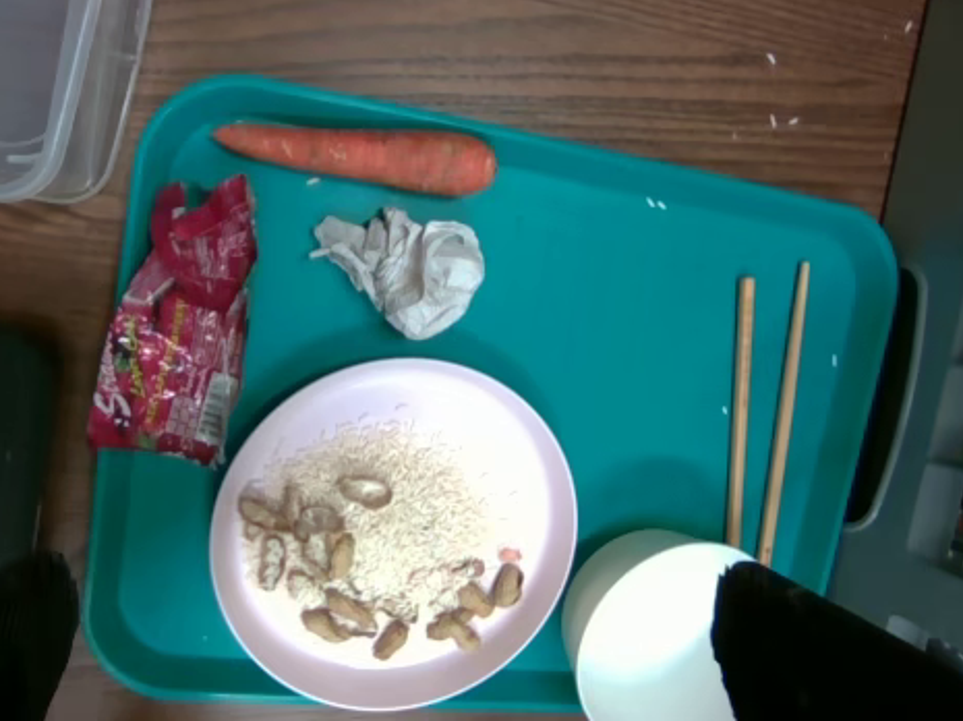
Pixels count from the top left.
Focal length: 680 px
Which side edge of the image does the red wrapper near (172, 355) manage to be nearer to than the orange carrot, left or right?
left
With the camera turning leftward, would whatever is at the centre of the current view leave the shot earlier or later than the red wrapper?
earlier
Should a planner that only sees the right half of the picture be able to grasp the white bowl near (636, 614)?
yes
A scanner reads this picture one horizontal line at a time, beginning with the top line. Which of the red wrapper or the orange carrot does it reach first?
the orange carrot
